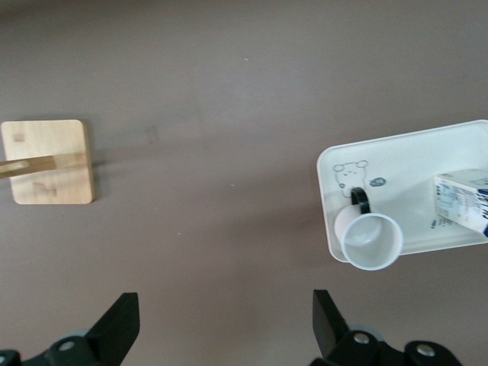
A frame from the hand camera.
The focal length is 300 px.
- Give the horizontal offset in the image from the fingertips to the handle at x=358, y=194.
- right by 198 millimeters
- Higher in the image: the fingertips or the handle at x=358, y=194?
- the handle at x=358, y=194
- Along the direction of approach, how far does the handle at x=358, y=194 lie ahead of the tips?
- 333 millimeters
